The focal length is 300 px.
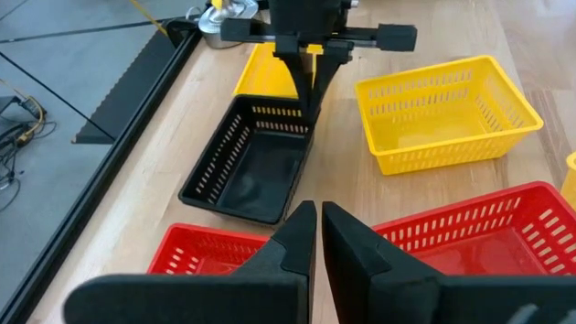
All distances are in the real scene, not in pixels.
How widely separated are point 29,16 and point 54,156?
287.6 centimetres

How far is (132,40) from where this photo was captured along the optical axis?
8.435 ft

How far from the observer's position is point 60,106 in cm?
225.4

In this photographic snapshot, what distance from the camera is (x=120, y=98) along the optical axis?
2063 millimetres

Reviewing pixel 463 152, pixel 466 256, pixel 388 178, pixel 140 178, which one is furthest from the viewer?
pixel 140 178

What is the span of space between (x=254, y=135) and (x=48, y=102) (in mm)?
2674

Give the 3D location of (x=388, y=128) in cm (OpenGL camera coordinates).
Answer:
(12.5, 4.2, -36.9)

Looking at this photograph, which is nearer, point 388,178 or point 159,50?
point 388,178

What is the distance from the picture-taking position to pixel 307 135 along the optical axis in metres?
0.349

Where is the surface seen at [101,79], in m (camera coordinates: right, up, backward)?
(-1.447, 0.641, -2.295)

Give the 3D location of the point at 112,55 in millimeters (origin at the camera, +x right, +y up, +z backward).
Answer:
(-1476, 894, -2488)

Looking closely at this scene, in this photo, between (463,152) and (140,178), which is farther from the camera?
(140,178)

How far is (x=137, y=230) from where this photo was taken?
0.372 metres

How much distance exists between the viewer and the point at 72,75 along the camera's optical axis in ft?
7.997

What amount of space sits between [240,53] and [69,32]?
344.4 centimetres

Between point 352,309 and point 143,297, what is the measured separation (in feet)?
0.168

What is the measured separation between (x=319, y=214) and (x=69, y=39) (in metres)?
3.583

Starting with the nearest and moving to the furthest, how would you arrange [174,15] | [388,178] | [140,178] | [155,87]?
[388,178] < [140,178] < [155,87] < [174,15]

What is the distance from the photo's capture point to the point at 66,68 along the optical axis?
8.349 ft

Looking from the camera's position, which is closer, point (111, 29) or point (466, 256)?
point (466, 256)

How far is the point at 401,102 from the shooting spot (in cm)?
36.3

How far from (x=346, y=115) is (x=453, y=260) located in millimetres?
214

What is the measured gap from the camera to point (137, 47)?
8.112ft
